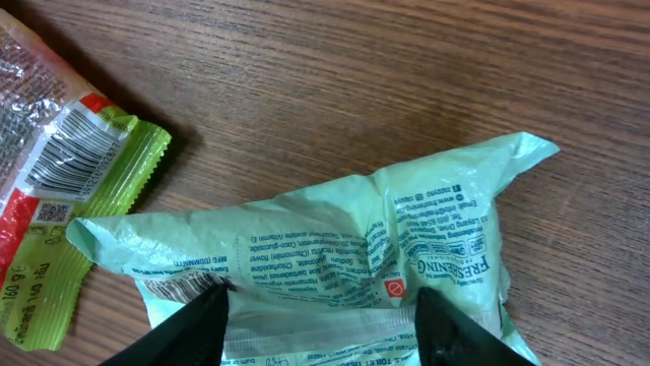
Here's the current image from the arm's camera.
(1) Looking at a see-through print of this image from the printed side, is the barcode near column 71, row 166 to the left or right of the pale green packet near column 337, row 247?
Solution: left
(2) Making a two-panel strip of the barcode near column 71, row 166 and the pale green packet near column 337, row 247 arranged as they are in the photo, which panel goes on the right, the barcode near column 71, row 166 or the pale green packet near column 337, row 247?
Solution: the pale green packet
